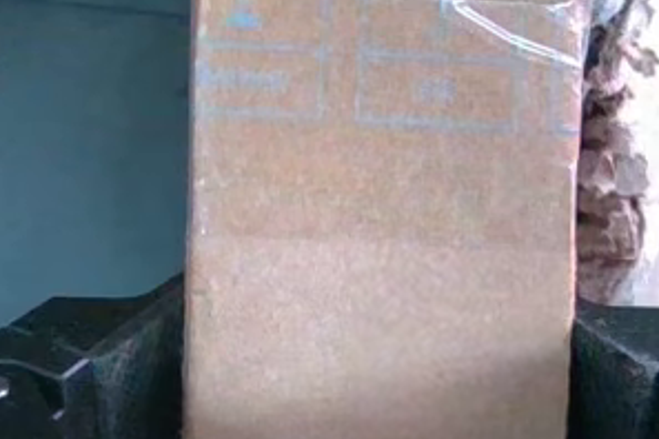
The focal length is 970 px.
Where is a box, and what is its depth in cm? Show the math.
Location: (380, 236)
Opposite edges: (189, 177), (573, 187)
Span in the image = sqrt((573 - 189)^2 + (187 - 177)^2) = 384 px
Actual span: about 5.0 cm
Distance from the camera = focal length * actual span / span in the image = 970 * 5.0 / 384 = 12.6 cm
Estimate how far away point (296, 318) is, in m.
0.13
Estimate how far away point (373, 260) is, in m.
0.13
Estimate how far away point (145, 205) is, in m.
0.41
